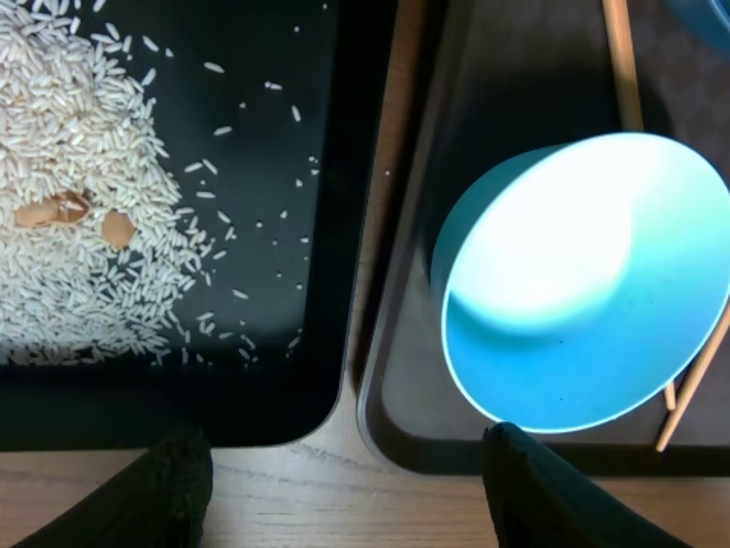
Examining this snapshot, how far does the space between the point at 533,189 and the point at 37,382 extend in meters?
0.222

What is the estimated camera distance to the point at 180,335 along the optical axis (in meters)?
0.205

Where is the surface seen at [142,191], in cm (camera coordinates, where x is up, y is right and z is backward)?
(3.1, -8.3, -17.9)

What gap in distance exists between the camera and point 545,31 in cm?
19.4

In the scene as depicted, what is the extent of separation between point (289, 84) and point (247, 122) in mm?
21

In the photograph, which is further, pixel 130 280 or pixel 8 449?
pixel 130 280

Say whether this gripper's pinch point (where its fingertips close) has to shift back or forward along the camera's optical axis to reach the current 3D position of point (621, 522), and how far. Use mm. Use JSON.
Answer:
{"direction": "back", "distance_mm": 35}

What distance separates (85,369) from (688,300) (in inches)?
9.97

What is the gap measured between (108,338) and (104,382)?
19mm

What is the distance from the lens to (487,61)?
0.633ft

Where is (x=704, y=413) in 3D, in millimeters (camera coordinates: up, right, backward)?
(-81, 198, -295)

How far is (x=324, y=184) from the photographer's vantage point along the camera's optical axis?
0.638 feet

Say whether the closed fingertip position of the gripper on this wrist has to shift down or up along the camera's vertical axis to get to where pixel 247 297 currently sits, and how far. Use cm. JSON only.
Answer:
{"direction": "up", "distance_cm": 2.4}

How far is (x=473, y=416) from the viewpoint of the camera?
0.258 meters

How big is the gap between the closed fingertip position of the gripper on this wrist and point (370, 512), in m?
0.202

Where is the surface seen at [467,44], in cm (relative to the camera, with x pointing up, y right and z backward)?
(8.7, 3.9, -18.9)

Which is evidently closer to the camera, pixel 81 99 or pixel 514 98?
pixel 81 99

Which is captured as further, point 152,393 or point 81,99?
point 152,393

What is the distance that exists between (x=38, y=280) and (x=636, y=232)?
0.825 ft

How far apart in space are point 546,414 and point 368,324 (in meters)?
0.085

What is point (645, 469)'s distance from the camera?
289mm

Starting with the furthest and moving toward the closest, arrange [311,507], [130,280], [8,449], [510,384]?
[311,507]
[510,384]
[130,280]
[8,449]

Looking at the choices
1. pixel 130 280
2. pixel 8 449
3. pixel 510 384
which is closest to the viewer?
pixel 8 449

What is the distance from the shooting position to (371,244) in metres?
0.211

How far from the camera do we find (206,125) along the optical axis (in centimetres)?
17.8

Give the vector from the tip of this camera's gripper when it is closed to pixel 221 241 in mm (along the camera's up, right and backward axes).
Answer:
(47, -52, -100)

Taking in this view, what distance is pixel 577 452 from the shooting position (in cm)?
28.1
